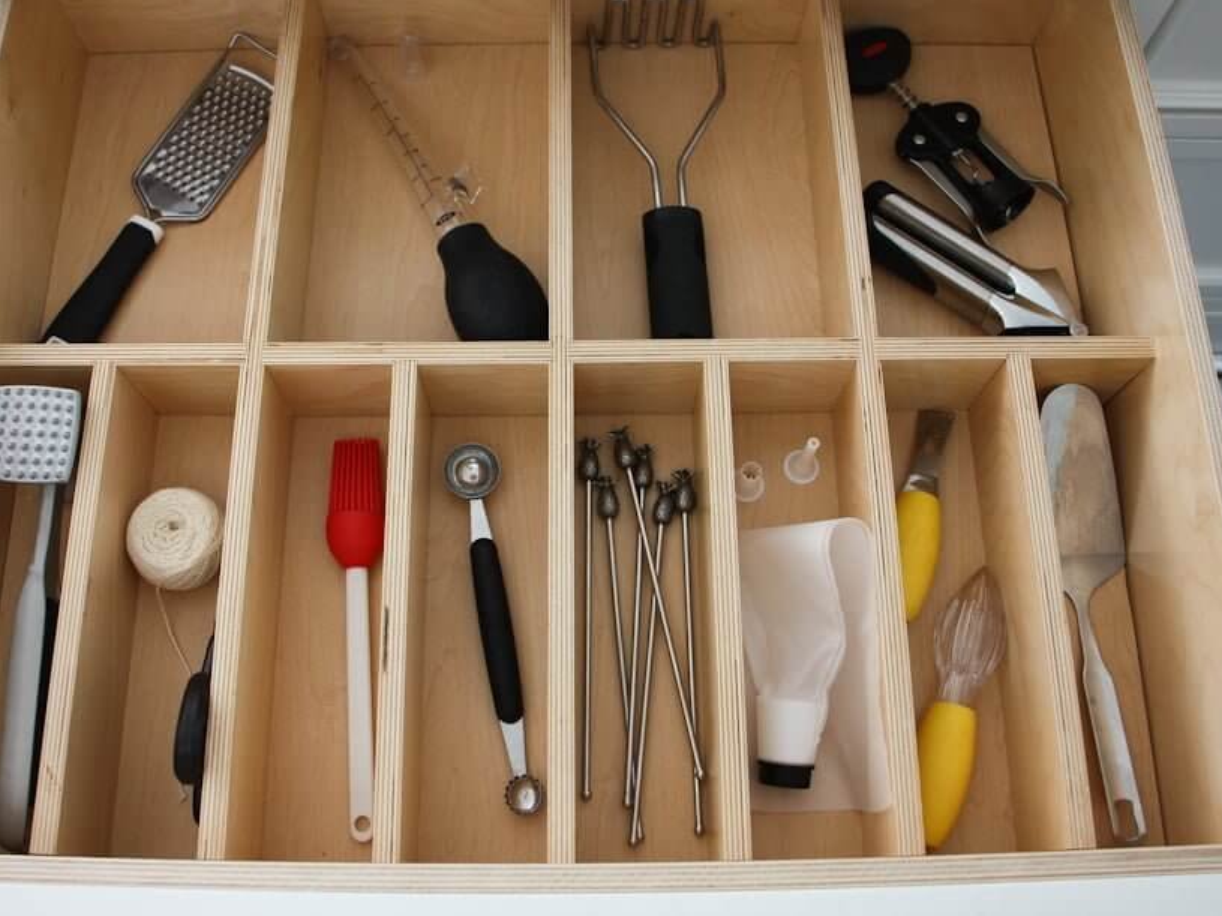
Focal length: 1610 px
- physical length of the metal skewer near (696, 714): 20 cm.
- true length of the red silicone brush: 21 cm.
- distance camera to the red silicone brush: 87 cm.
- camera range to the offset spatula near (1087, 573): 86 cm.
